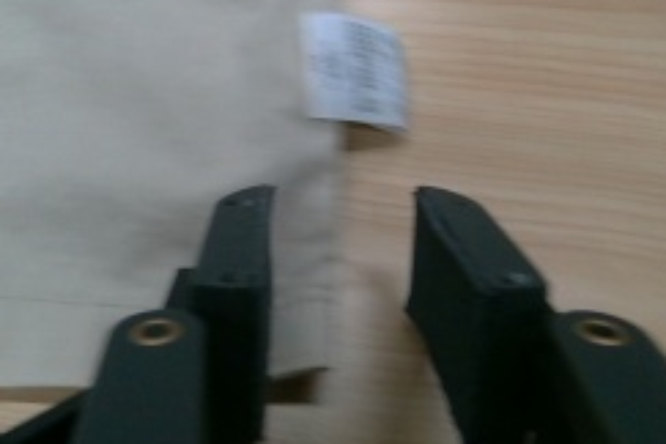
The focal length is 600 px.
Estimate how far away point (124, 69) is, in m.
0.143
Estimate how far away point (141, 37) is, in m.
0.148
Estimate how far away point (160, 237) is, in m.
0.124
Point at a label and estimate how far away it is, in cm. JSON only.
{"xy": [352, 72], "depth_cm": 14.1}
